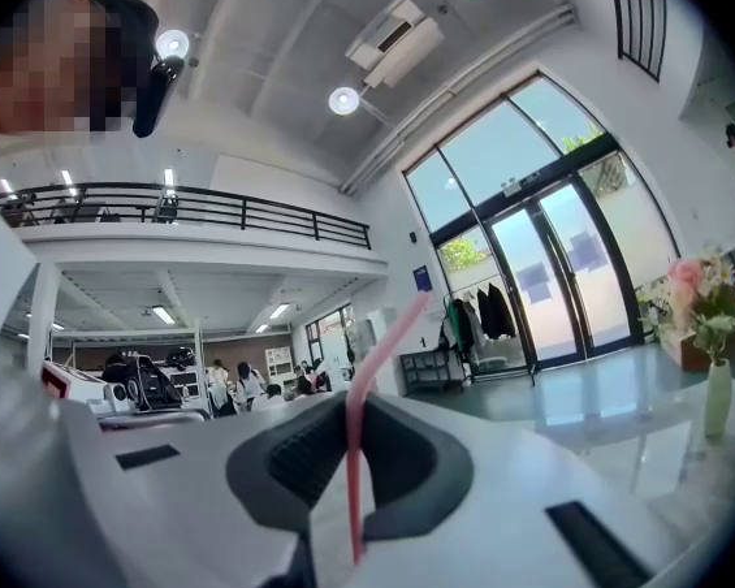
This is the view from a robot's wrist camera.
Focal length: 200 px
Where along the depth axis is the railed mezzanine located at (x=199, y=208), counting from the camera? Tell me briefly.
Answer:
Somewhere near 2.25 meters.
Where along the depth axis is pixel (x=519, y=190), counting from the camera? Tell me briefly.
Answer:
Somewhere near 2.39 meters.
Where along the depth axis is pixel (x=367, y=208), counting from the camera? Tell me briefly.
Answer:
Somewhere near 4.46 meters.
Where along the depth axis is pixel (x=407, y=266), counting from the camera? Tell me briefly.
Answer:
Somewhere near 3.66 meters.
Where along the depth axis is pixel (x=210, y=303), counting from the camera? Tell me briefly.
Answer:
Somewhere near 3.61 meters.
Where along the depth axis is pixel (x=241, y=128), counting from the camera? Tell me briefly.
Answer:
Somewhere near 2.96 meters.
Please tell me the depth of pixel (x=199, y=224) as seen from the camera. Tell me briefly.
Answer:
2.28 meters.
